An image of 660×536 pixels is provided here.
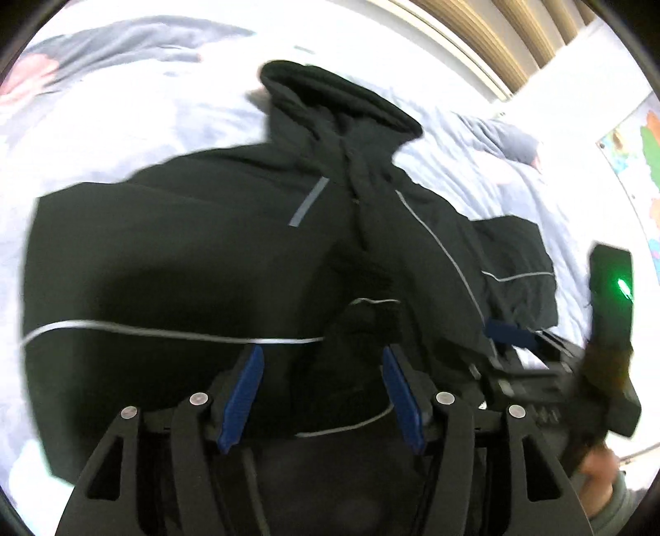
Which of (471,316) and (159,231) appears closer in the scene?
(159,231)

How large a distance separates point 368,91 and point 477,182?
377 mm

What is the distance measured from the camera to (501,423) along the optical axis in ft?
0.20

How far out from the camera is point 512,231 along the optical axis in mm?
396

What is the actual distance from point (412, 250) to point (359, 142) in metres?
0.17

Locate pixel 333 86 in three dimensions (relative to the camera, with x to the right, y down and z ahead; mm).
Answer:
(10, -307, 317)

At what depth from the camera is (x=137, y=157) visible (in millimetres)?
194

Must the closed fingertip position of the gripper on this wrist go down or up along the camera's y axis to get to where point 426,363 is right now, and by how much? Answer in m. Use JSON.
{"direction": "down", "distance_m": 0.051}

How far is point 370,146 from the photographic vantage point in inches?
13.20

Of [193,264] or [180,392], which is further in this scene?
[193,264]

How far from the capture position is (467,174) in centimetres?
53.3

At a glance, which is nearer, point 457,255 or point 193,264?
point 193,264

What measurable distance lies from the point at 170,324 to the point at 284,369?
8.6 centimetres

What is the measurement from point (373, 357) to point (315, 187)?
0.599 feet

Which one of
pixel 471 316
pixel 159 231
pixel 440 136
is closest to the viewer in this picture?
pixel 159 231

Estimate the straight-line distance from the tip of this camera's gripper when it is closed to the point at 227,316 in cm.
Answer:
7.8

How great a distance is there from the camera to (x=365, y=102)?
344 mm

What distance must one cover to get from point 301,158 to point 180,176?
5.43 inches

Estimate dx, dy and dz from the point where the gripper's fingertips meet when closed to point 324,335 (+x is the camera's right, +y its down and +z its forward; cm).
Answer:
(-0.2, 0.8, 7.0)

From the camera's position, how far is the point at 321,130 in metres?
0.30

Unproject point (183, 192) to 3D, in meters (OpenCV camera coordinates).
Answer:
(-0.123, -0.076, 0.185)

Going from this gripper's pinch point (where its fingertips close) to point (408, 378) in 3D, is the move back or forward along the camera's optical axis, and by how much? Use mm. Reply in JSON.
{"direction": "back", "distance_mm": 46}

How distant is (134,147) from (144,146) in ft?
0.04

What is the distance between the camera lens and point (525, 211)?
1.772ft

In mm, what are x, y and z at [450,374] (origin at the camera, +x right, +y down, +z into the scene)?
(139, 106, 250)

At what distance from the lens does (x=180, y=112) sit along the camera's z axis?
0.24 meters

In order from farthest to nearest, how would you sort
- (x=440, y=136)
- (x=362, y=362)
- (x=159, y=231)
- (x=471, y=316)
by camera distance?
(x=440, y=136), (x=471, y=316), (x=362, y=362), (x=159, y=231)
